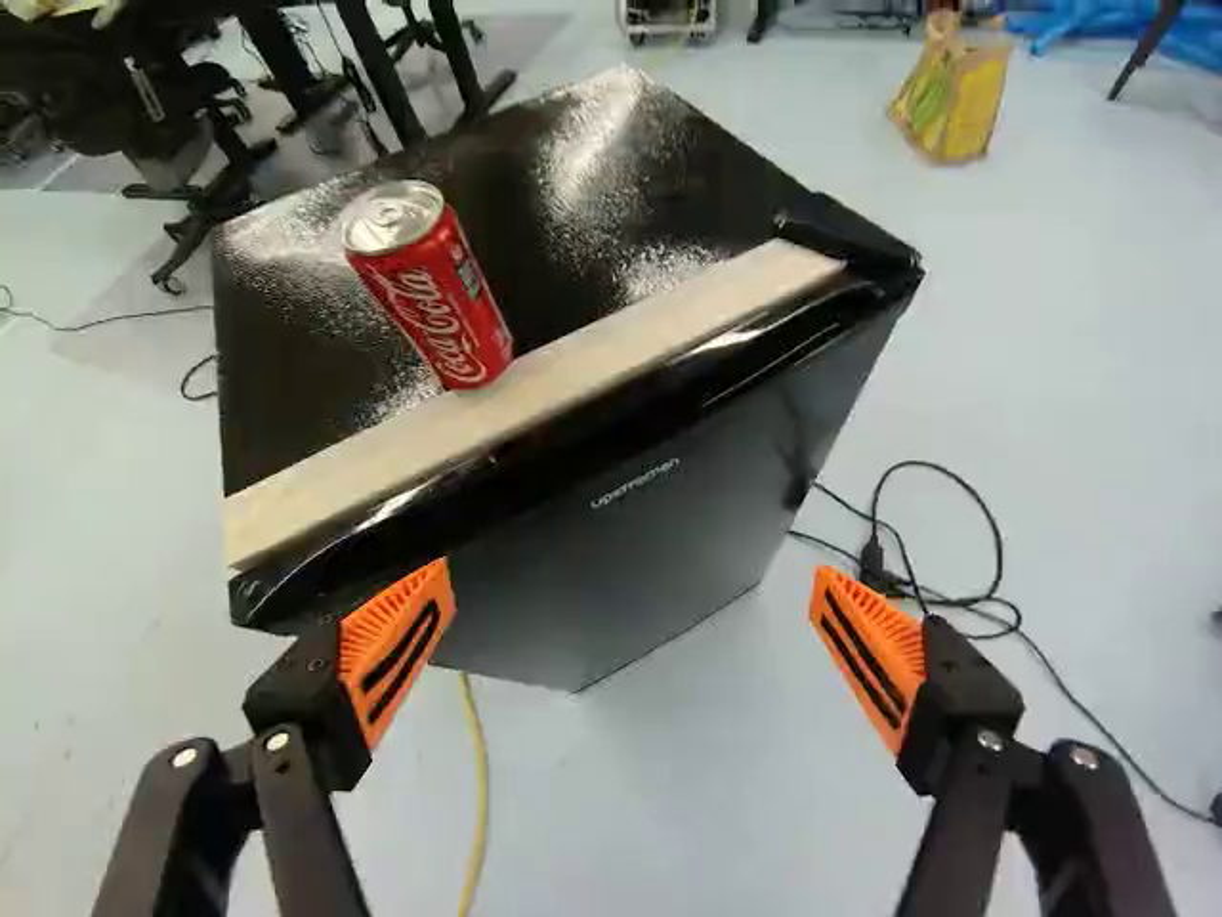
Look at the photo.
In a right-to-left scan of the image, is the yellow bag at column 944, row 109 met before or after the midpoint? Answer: before
After a quarter turn to the left, which edge would the yellow bag at column 944, row 109 be closer to, the bottom or top? Answer: top
